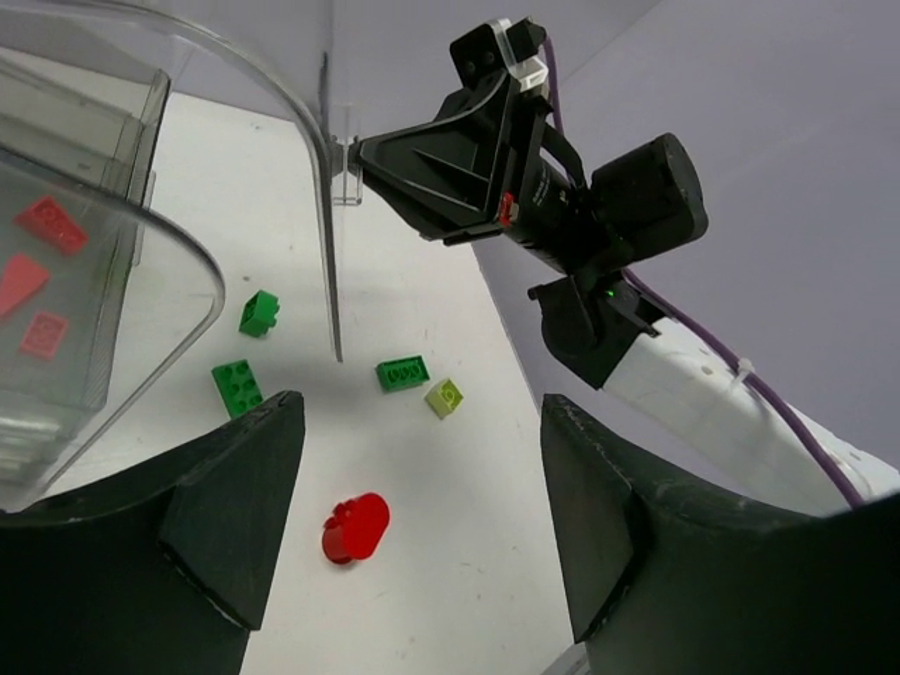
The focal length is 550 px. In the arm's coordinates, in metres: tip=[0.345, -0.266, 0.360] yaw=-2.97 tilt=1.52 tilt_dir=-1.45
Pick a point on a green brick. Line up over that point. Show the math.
Green brick: pixel (235, 380)
Spot straight below the gripper: (70, 590)
Gap right in the image ≈ 0.065 m
Gap up in the image ≈ 0.180 m
Image right, in the arm's axes = (cos(yaw), sin(yaw)) = (cos(-2.97), sin(-2.97)) = (-0.985, -0.171)
Image up, in the arm's axes = (-sin(yaw), cos(yaw)) = (0.171, -0.985)
Move = gap right × image right + gap up × image up = 0.065 × (-0.985, -0.171) + 0.180 × (0.171, -0.985) = (-0.033, -0.188) m
Target = tip + move = (0.345, -0.266) + (-0.033, -0.188) = (0.312, -0.454) m
Distance to move = √((-0.033)² + (-0.188)²) = 0.191 m
Lined up before moving (within 0.02 m)? 0.191 ≥ 0.02, so no
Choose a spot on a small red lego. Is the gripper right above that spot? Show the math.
Small red lego: pixel (357, 523)
Spot straight below the gripper: (70, 590)
Gap right in the image ≈ 0.193 m
Gap up in the image ≈ 0.076 m
Image right, in the arm's axes = (cos(yaw), sin(yaw)) = (cos(-2.97), sin(-2.97)) = (-0.985, -0.171)
Image up, in the arm's axes = (-sin(yaw), cos(yaw)) = (0.171, -0.985)
Move = gap right × image right + gap up × image up = 0.193 × (-0.985, -0.171) + 0.076 × (0.171, -0.985) = (-0.177, -0.108) m
Target = tip + move = (0.345, -0.266) + (-0.177, -0.108) = (0.168, -0.374) m
Distance to move = √((-0.177)² + (-0.108)²) = 0.207 m
Lined up (within 0.02 m)? 0.207 ≥ 0.02, so no
